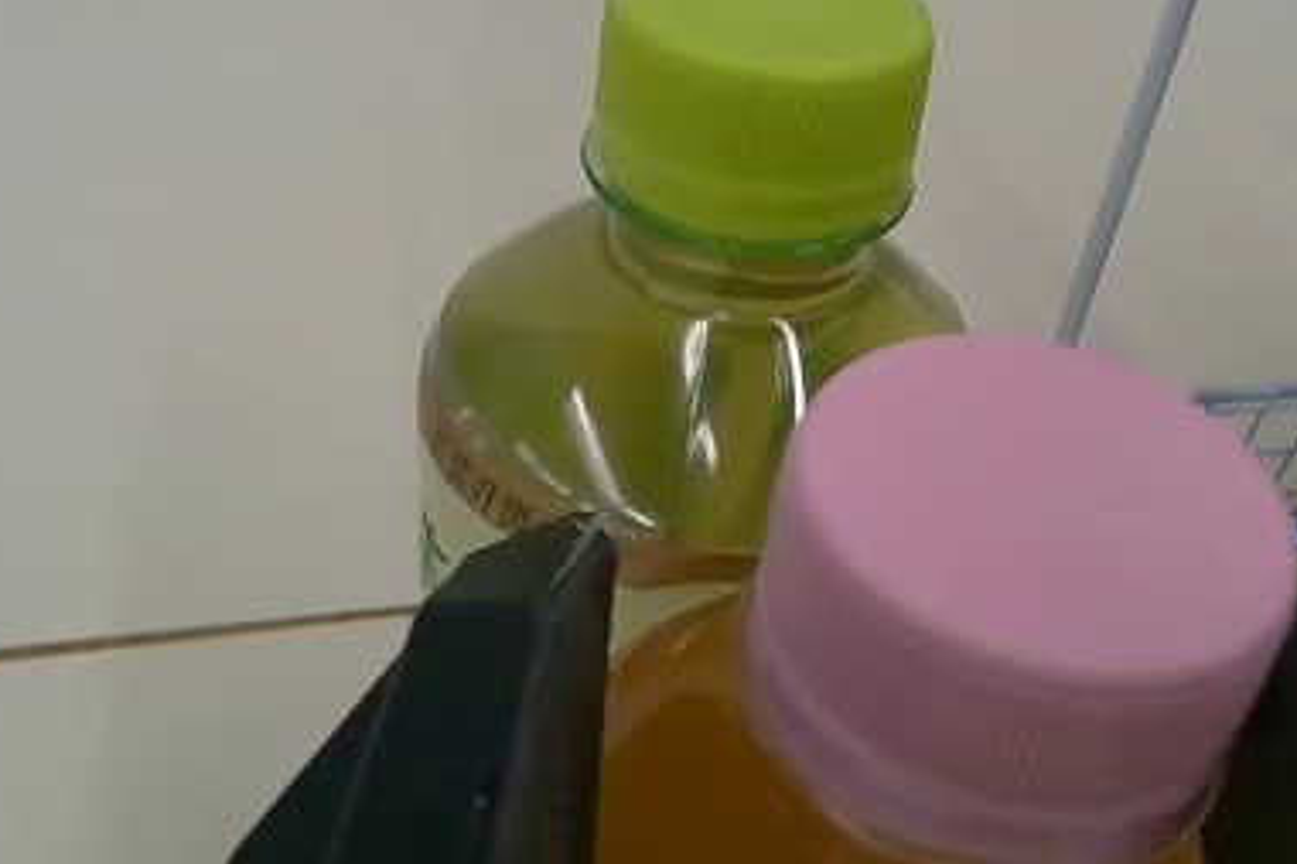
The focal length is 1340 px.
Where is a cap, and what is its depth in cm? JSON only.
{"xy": [1029, 582], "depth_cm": 7.2}
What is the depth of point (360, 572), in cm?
26.9
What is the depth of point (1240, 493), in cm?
7.9
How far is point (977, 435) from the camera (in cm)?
8.0
